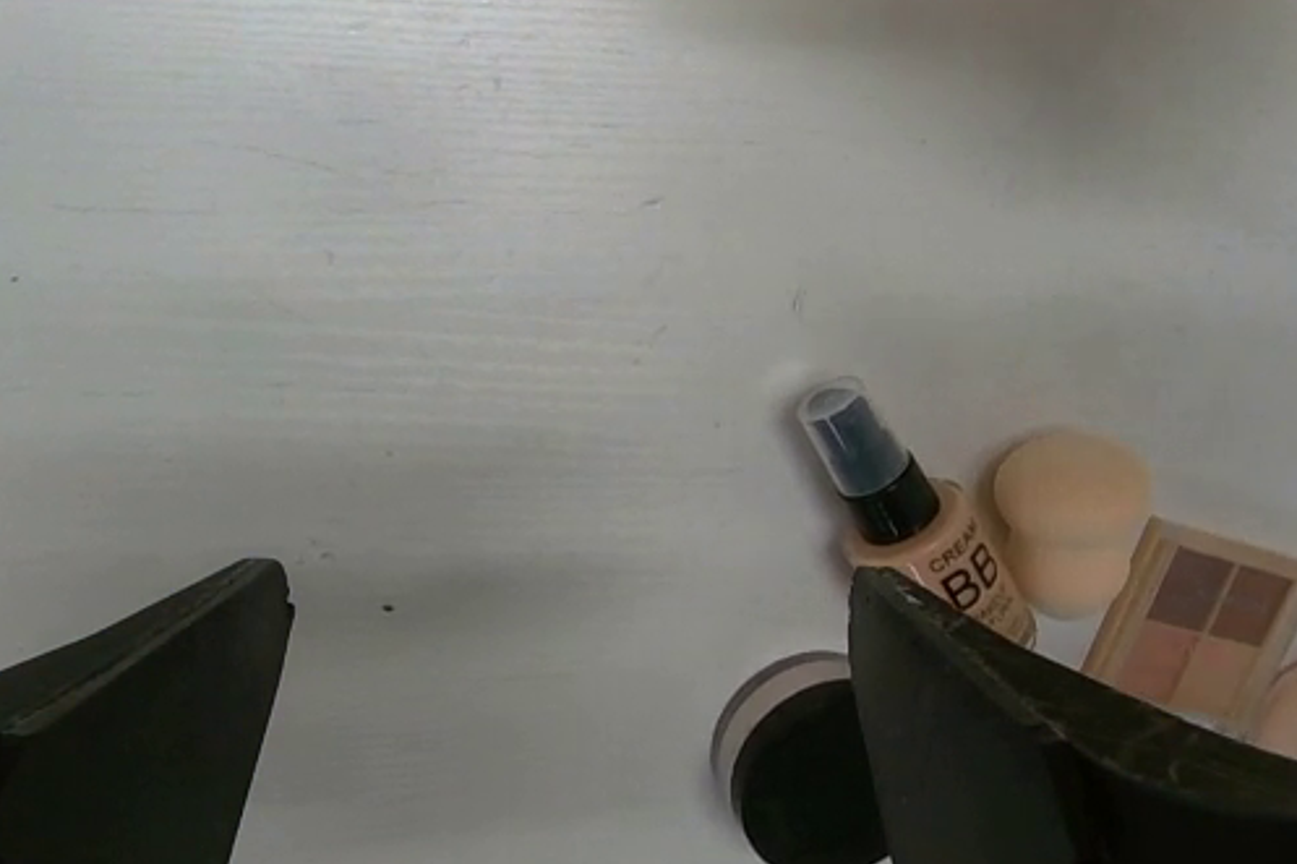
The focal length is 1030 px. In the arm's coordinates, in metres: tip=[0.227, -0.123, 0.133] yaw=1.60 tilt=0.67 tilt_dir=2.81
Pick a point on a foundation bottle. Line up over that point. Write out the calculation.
Foundation bottle: at (917, 525)
Where the gripper would land: (456, 415)
Gap right in the picture ≈ 0.118 m
Gap up in the picture ≈ -0.030 m
Picture right, in the arm's axes = (cos(yaw), sin(yaw)) = (cos(1.60), sin(1.60)) = (-0.029, 1.000)
Picture up, in the arm's axes = (-sin(yaw), cos(yaw)) = (-1.000, -0.029)
Move = gap right × picture right + gap up × picture up = 0.118 × (-0.029, 1.000) + (-0.030) × (-1.000, -0.029) = (0.027, 0.119) m
Target = tip + move = (0.227, -0.123) + (0.027, 0.119) = (0.254, -0.004) m
Length of the move = √(0.027² + 0.119²) = 0.122 m
Lined up before the move (within 0.02 m)? 0.122 ≥ 0.02, so no
